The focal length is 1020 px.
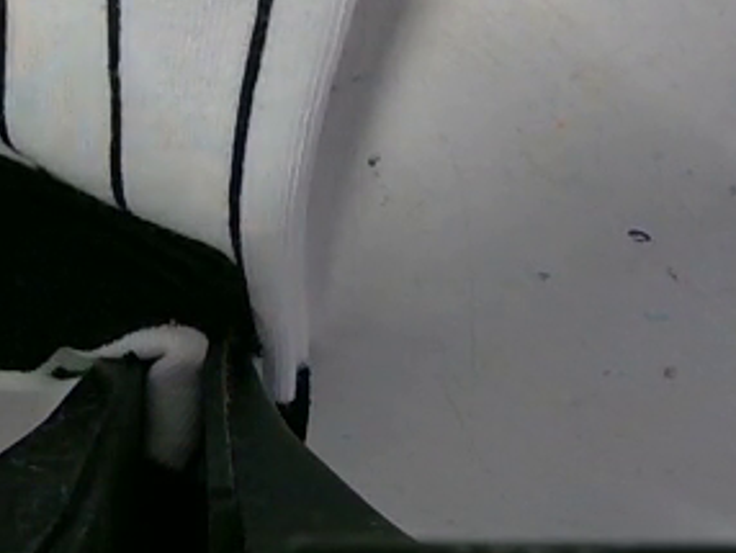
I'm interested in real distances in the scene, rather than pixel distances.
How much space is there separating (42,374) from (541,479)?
0.244 ft

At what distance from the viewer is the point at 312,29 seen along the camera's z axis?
0.357ft

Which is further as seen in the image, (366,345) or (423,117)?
(366,345)

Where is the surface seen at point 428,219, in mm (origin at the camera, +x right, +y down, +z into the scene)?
(7, -7, 126)

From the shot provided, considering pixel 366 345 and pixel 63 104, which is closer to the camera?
pixel 63 104

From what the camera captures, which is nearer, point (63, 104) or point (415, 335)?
point (63, 104)

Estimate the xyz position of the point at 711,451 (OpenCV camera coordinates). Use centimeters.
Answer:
(4.4, 2.2, 13.9)

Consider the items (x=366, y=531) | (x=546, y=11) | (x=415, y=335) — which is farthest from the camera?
(x=415, y=335)

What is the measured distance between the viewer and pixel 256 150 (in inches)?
4.70

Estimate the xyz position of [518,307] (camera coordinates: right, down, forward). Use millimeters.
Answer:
(18, 4, 132)

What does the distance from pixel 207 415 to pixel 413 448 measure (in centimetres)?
5.9

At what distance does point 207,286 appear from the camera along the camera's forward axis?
13.4cm

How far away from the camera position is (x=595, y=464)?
0.489 ft

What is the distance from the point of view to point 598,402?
14.0 cm

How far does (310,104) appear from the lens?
11.5cm

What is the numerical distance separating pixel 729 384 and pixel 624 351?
1.2cm

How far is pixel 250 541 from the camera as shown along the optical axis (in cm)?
7.4

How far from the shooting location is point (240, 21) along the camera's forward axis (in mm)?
110

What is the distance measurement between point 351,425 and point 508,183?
2.31 inches

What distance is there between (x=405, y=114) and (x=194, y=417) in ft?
0.15

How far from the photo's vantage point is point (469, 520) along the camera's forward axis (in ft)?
0.56

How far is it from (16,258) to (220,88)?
0.133 feet

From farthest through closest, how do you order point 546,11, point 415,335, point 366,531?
point 415,335
point 546,11
point 366,531
